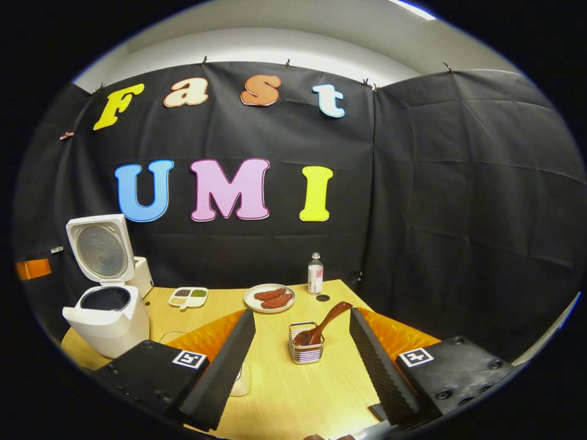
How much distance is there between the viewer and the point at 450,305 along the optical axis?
57.4cm

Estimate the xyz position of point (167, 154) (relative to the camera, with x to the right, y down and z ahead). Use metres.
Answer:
(-0.598, -0.352, 0.740)

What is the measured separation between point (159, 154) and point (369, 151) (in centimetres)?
116.9

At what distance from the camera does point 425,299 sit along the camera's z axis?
710 mm

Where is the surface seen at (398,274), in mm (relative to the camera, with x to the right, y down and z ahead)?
(554, 326, 890)

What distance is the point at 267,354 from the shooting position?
0.41m

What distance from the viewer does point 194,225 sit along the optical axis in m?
0.82

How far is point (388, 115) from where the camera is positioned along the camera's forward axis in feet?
3.10

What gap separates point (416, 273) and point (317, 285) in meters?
0.50

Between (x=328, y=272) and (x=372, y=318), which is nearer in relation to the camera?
(x=372, y=318)

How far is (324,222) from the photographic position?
3.357 feet

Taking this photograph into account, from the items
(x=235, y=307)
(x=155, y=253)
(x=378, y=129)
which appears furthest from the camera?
(x=378, y=129)

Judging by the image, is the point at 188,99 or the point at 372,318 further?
the point at 188,99

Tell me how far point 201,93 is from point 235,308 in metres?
1.16

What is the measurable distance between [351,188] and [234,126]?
72.9 cm

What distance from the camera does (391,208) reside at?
97.9cm

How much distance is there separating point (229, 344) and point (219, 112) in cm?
104.5

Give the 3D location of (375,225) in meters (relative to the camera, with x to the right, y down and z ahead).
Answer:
(0.481, 0.033, 1.077)

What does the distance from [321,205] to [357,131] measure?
58.1cm

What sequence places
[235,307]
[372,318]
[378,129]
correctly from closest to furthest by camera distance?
1. [372,318]
2. [235,307]
3. [378,129]

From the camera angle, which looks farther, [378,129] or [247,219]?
[378,129]

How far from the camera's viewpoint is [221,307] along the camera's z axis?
645 mm

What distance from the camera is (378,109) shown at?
1015 millimetres
